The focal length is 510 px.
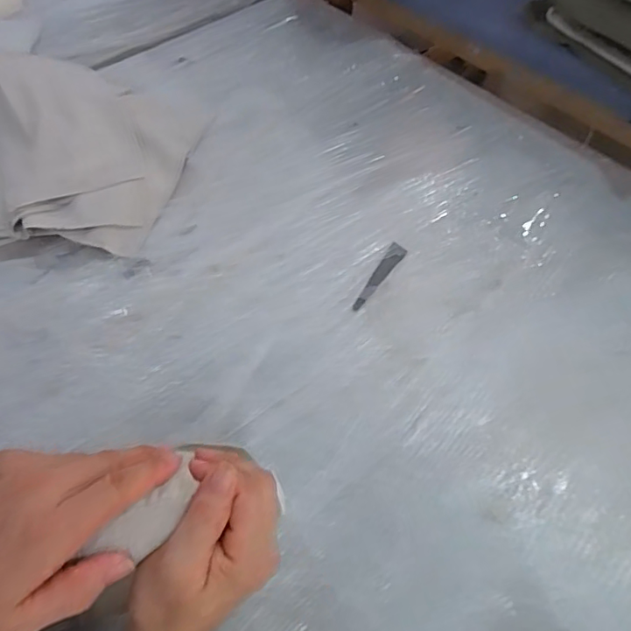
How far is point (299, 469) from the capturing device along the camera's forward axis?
72.8cm

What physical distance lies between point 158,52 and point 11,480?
1.32 m

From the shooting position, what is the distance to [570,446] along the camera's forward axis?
716 mm

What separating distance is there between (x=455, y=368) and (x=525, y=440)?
0.438 ft

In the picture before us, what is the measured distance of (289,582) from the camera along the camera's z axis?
2.170 feet

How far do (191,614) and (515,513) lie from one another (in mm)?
478

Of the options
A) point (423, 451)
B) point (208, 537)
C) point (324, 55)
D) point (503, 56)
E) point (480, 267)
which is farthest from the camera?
point (324, 55)

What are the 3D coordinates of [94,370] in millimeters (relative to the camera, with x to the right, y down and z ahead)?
(-351, 83, 833)

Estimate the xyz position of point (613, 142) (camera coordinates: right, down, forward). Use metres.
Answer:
(0.613, -0.357, 0.998)

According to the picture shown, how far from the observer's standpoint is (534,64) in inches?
41.73

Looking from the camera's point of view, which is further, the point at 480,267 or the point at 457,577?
the point at 480,267

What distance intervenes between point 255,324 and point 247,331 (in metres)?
0.02

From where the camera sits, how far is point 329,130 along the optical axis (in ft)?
3.62

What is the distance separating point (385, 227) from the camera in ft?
3.08

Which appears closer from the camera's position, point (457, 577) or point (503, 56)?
point (457, 577)

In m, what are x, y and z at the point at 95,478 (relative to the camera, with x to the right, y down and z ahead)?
(-0.137, 0.100, 0.336)

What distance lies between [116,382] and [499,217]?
718mm

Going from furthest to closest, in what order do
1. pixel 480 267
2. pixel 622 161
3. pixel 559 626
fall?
pixel 622 161 > pixel 480 267 > pixel 559 626

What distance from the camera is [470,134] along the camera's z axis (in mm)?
1051

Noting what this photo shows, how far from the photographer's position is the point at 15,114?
3.421 feet

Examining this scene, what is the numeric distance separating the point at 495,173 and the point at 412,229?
0.754 ft

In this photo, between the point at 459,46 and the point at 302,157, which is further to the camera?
the point at 459,46

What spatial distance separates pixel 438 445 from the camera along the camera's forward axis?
729 millimetres
